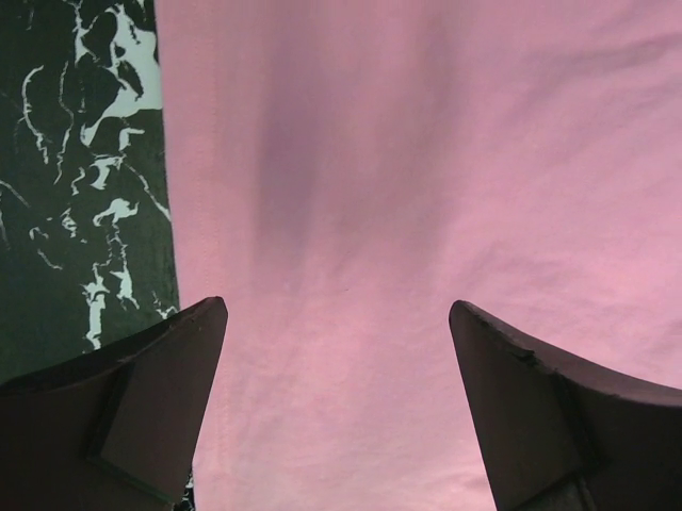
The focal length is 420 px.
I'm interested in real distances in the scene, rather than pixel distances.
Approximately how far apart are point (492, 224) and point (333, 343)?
0.10m

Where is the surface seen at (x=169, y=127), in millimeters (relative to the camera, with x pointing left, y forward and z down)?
(75, 180, -58)

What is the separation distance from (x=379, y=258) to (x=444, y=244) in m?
0.03

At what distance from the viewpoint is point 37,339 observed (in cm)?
21.7

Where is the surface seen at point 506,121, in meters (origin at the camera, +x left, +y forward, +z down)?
(-0.072, 0.180, -0.060)

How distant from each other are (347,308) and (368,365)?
37mm

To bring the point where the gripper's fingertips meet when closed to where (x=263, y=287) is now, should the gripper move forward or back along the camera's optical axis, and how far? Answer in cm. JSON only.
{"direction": "forward", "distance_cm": 5.9}

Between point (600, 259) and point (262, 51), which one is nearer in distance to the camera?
point (262, 51)

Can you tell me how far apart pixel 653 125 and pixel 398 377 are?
0.560 ft

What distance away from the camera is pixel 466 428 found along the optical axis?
24.2cm

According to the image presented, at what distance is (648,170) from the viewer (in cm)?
18.8

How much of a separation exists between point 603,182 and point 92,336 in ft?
0.87

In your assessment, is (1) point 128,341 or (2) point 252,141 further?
(2) point 252,141

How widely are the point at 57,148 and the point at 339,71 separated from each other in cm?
12.9

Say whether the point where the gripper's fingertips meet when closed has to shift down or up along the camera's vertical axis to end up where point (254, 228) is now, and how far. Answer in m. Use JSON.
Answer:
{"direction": "up", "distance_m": 0.034}

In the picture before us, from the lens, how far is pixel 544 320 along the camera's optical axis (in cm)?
21.7

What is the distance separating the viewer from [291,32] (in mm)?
167

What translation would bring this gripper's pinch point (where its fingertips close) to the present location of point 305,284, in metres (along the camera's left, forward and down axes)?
(0.017, 0.058, -0.007)

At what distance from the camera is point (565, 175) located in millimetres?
189

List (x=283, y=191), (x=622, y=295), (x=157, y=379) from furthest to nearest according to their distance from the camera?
(x=622, y=295), (x=283, y=191), (x=157, y=379)

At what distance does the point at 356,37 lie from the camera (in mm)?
168

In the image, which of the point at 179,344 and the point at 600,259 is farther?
the point at 600,259

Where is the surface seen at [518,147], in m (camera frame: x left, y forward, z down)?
(-0.078, 0.184, -0.050)

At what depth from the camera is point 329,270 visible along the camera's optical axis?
0.20 metres

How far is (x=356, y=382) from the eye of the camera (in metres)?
0.23

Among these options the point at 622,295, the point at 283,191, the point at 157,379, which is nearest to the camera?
the point at 157,379

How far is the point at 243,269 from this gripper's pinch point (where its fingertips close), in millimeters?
74
